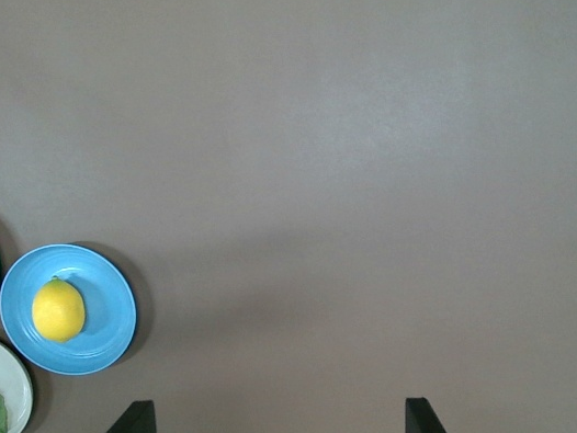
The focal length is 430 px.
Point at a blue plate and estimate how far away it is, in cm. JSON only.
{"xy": [103, 341], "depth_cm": 62.8}
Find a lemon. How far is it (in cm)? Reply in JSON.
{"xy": [57, 306], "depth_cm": 57.1}
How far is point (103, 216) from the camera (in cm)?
60.9
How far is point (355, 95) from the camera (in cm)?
57.8
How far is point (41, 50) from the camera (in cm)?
57.2
